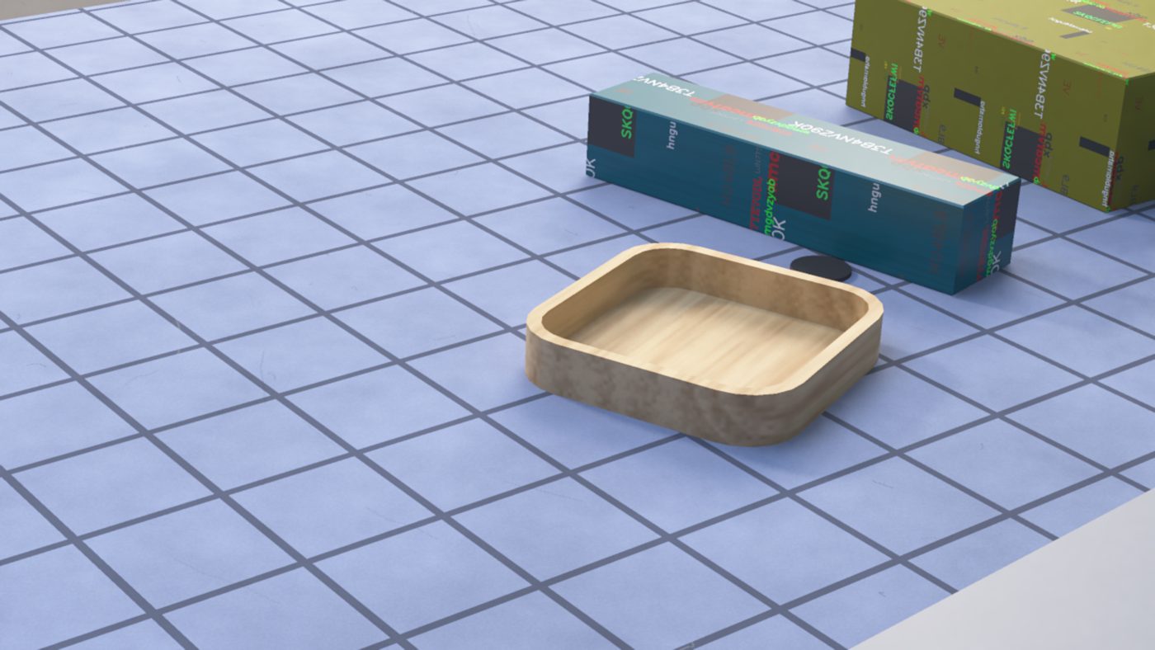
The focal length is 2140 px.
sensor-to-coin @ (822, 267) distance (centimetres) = 85.1
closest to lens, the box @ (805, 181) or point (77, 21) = box @ (805, 181)
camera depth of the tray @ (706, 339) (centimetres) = 78.2
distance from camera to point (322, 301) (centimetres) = 80.7
